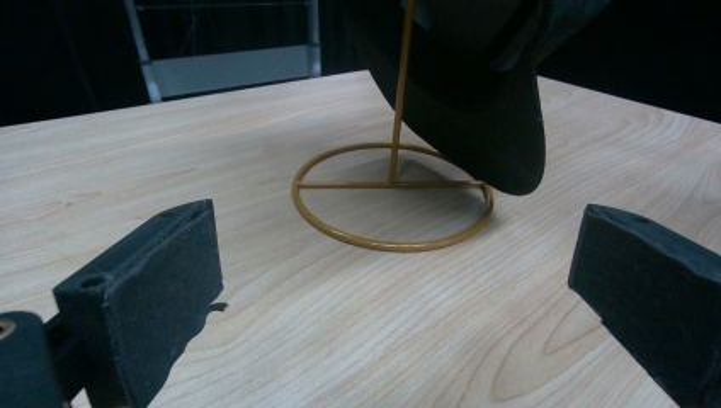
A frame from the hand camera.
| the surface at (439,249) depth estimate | 241 mm. |
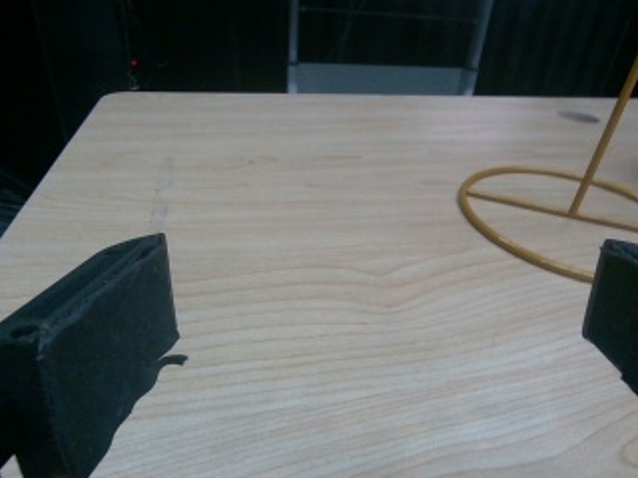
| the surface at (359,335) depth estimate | 196 mm. |
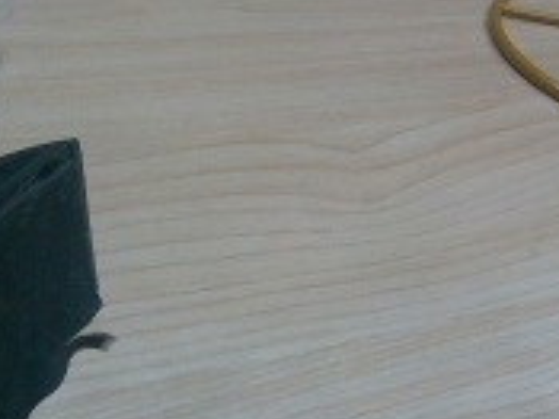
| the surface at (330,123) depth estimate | 242 mm. |
